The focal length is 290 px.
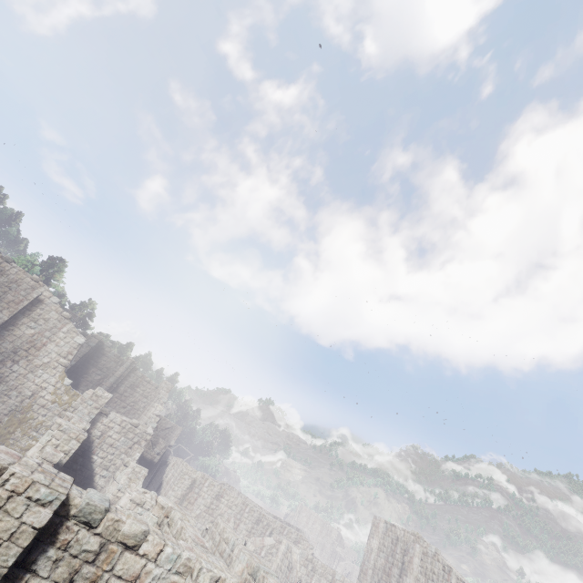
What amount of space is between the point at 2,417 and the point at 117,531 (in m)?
21.1

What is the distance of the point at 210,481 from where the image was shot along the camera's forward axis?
92.5ft

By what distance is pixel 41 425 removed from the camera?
69.7 ft

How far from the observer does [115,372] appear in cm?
3209

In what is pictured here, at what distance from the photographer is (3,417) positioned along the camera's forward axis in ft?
66.8

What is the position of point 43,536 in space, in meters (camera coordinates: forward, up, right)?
(6.34, -5.34, -5.40)

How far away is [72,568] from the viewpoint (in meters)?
6.43

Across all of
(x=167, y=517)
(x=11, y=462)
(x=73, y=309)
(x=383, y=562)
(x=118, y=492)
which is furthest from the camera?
(x=73, y=309)

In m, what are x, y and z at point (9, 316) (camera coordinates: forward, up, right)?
(21.66, -1.86, -20.95)

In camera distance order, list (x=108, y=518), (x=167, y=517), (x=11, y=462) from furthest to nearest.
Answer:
(x=167, y=517) → (x=108, y=518) → (x=11, y=462)

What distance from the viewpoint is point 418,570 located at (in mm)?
25359

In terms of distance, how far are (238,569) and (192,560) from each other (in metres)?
6.47

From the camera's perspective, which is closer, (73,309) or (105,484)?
(105,484)

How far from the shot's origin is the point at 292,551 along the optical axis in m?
24.7

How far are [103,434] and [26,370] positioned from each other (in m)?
7.41

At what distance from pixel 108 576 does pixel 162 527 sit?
4816mm

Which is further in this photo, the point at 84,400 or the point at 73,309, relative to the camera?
the point at 73,309

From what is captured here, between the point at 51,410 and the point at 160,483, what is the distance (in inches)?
562

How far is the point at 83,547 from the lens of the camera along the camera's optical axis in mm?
6609

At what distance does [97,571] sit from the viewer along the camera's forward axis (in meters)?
6.63

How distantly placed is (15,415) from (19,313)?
739 centimetres

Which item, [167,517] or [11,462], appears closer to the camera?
[11,462]

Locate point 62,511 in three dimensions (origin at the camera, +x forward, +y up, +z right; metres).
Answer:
(6.60, -4.98, -5.19)
